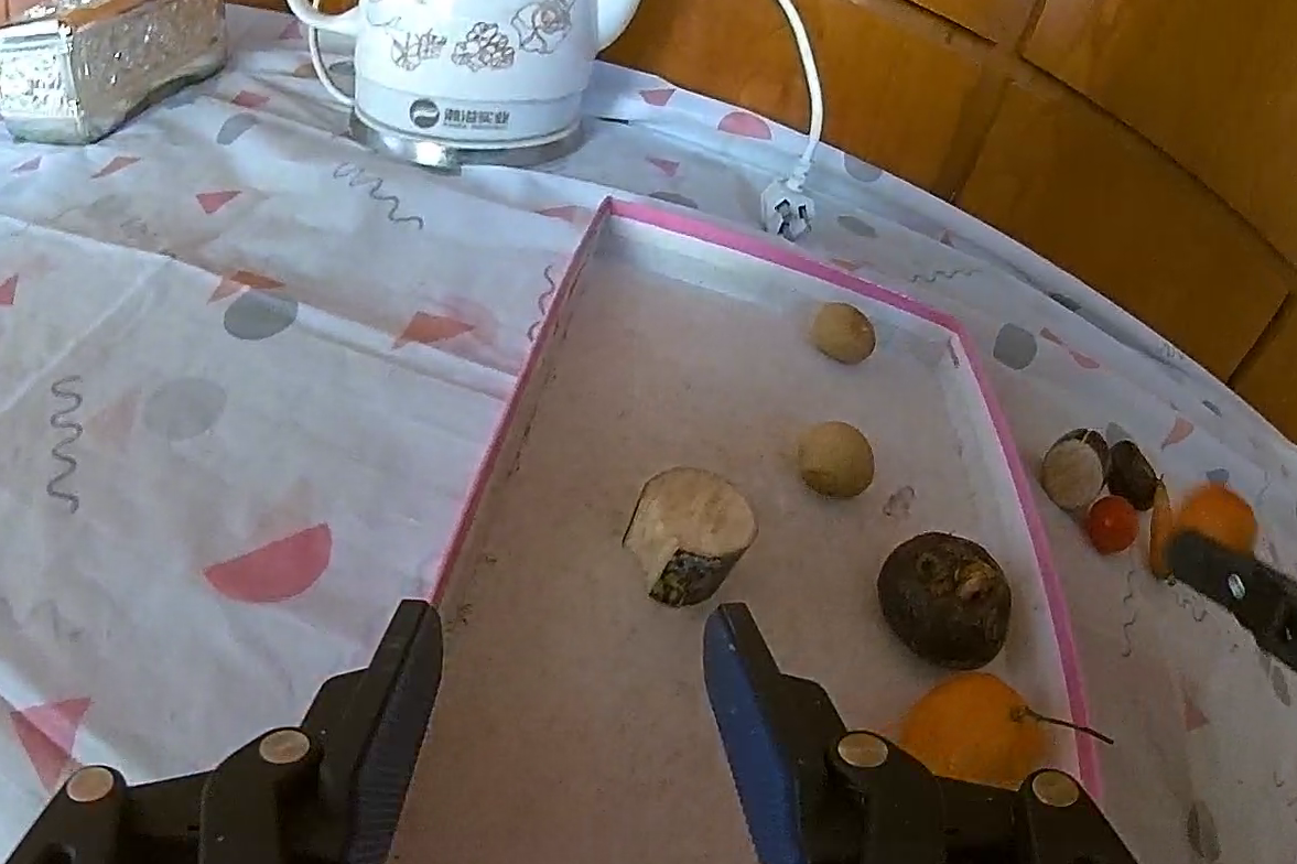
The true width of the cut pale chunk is 3 centimeters.
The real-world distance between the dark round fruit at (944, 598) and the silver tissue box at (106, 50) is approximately 54 centimeters.
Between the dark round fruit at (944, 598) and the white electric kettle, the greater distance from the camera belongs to the white electric kettle.
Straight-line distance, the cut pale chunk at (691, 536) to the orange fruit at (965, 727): 9 centimeters.
